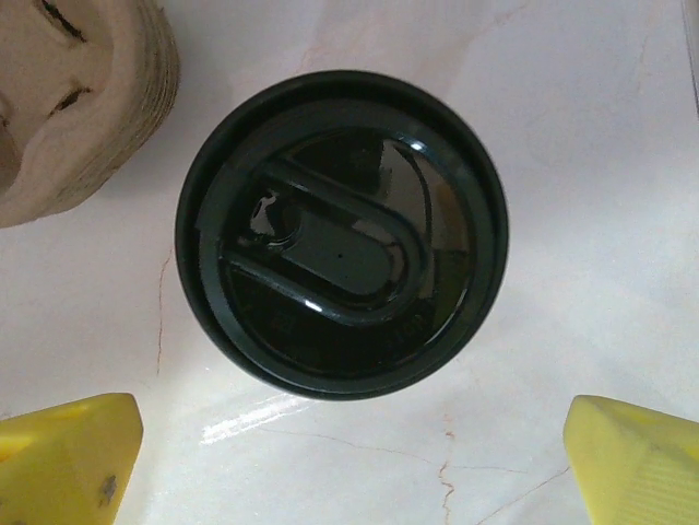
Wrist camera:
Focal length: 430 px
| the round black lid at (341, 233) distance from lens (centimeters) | 10.0 |
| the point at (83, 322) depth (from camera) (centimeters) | 22.5 |
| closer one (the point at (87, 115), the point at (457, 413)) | point at (87, 115) |
